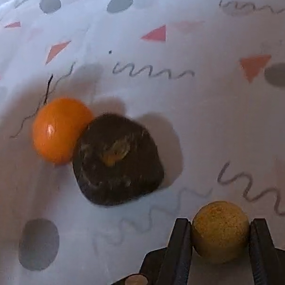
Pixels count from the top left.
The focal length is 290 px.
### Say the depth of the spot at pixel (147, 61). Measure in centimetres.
22.4 cm

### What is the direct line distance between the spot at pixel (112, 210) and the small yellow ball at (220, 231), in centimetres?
6.5 cm

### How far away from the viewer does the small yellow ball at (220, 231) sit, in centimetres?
10.7 cm

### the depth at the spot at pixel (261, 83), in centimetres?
17.6 cm

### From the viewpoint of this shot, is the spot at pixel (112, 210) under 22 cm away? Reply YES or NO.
YES

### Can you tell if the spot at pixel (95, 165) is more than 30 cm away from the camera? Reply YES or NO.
NO

